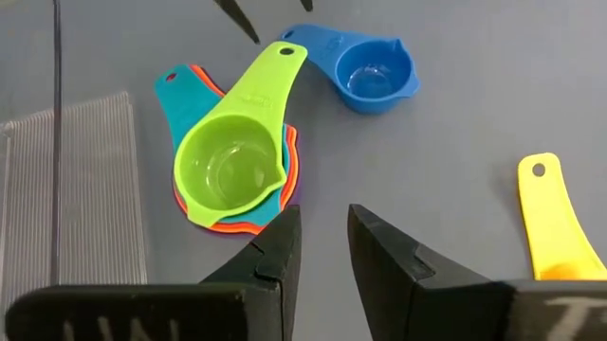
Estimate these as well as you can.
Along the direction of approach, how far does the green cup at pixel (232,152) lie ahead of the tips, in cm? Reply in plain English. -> Along where the gripper points, the separation between its tips and the green cup at pixel (232,152) is 9.8 cm.
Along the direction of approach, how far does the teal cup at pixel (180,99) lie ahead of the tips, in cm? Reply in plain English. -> Along where the gripper points, the separation between its tips and the teal cup at pixel (180,99) is 11.5 cm.
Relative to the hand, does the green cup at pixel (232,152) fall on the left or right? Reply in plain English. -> With respect to the fingers, the green cup at pixel (232,152) is located on the left.
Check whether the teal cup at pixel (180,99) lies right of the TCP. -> Nope.
